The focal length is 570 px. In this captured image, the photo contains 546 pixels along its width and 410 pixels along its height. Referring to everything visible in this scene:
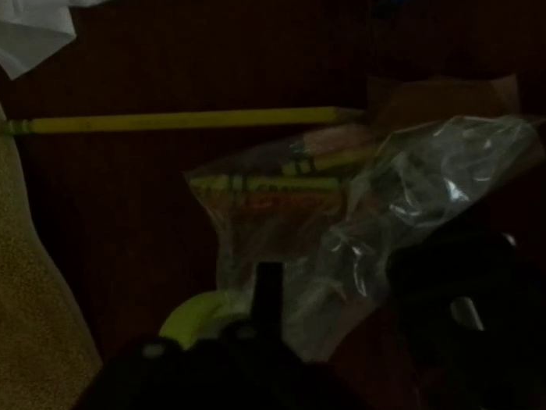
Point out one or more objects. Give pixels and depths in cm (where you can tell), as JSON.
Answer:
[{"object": "crayon bag", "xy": [292, 194], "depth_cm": 24.6}, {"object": "black clamp", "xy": [452, 276]}]

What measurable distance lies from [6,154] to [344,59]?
0.551 feet

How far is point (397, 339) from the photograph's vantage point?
30.0 cm

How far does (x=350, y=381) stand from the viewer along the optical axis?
0.315 metres

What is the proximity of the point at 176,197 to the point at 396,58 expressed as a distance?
12.4cm

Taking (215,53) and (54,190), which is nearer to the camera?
(215,53)

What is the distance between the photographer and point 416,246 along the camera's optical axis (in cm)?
21.0

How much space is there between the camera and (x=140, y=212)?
0.960 ft

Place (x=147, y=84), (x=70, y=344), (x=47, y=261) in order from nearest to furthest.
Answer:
1. (x=147, y=84)
2. (x=47, y=261)
3. (x=70, y=344)

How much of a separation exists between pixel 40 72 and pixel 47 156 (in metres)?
0.041

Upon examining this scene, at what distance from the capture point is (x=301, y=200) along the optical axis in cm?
24.3

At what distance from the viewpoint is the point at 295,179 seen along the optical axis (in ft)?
0.820

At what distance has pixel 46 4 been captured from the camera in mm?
243

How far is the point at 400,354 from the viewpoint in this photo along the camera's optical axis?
0.995 ft

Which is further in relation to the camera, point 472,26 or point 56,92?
point 56,92

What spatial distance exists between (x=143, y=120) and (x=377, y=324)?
0.157 metres

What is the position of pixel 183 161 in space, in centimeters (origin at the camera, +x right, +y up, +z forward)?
(-4.3, 2.1, 28.0)

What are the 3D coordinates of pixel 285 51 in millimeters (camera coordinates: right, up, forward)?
(6, 68, 255)
